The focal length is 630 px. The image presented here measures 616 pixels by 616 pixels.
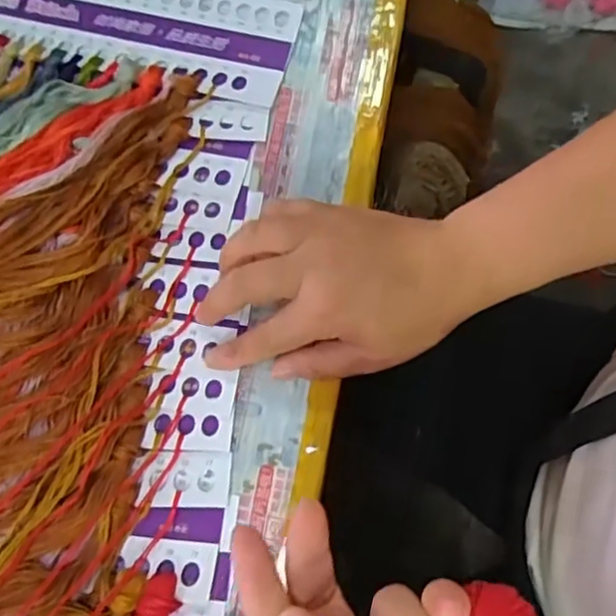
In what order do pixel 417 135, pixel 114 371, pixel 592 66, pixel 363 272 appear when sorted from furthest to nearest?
pixel 592 66 → pixel 417 135 → pixel 114 371 → pixel 363 272

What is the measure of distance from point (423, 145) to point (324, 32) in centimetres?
33.0

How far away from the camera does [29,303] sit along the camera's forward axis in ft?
1.183

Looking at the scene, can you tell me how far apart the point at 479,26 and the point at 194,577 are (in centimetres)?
69.1

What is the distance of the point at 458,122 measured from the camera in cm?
76.1

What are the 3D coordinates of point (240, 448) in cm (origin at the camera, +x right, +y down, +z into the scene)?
(-3.8, 8.0, 35.7)

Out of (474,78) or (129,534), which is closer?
(129,534)

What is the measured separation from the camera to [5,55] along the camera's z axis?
0.437 m

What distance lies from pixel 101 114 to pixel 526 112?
0.885 meters

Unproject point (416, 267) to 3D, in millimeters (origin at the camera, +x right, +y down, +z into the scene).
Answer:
(55, -20, 318)

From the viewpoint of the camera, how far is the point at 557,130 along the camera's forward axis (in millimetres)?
1099

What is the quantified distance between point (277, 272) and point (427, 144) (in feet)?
1.546

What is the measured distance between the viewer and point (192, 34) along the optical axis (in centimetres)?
44.4

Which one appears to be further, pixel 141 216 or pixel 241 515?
pixel 141 216

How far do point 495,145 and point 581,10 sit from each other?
11.37 inches

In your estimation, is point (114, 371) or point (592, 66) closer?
point (114, 371)

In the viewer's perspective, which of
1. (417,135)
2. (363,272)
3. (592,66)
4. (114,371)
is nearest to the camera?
(363,272)

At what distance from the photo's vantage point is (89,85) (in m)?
0.430

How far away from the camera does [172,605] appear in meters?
0.319

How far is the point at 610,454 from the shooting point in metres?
0.334

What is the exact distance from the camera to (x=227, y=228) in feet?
1.304

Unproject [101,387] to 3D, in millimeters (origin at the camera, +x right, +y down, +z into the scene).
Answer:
(-114, 45, 357)

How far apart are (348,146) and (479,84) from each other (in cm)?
46.9
